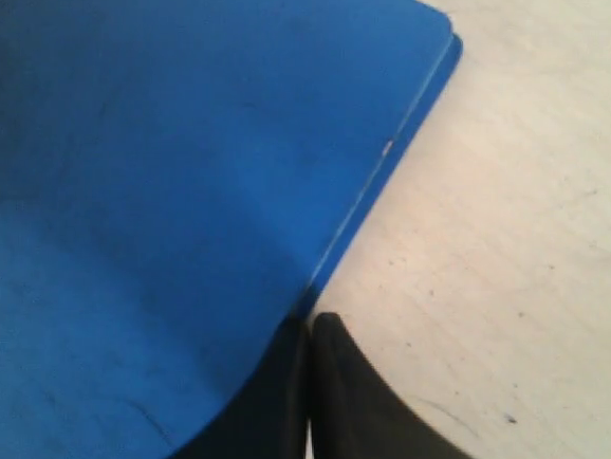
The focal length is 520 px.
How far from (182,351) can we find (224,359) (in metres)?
0.01

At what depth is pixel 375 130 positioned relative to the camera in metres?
0.12

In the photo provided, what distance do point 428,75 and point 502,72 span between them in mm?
16

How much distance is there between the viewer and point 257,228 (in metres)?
0.13

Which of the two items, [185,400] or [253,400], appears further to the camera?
[185,400]

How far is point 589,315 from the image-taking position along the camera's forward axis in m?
0.11

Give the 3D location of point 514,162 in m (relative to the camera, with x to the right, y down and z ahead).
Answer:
(0.045, -0.015, 0.112)

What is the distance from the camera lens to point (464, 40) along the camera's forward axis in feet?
0.38

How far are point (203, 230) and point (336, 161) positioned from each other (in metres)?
0.04

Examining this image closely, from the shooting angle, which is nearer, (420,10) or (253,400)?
(253,400)

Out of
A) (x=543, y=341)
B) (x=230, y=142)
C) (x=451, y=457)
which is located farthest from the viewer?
(x=230, y=142)

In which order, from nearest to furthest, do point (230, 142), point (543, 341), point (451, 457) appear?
1. point (451, 457)
2. point (543, 341)
3. point (230, 142)

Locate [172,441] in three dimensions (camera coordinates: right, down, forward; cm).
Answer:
(-3.3, 5.3, 13.4)

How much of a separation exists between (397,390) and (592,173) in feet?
0.20

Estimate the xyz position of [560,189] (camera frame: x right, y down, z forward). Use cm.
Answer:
(5.3, -0.8, 10.9)

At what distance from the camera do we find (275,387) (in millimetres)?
85

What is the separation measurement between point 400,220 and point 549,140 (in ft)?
0.12

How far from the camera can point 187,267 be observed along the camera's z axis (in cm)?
13.3

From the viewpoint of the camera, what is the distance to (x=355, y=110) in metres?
0.12

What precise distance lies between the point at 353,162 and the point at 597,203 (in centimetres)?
5.1

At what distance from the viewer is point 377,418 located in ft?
0.25

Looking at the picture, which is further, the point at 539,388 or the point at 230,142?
the point at 230,142

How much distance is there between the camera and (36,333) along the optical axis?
14.6cm
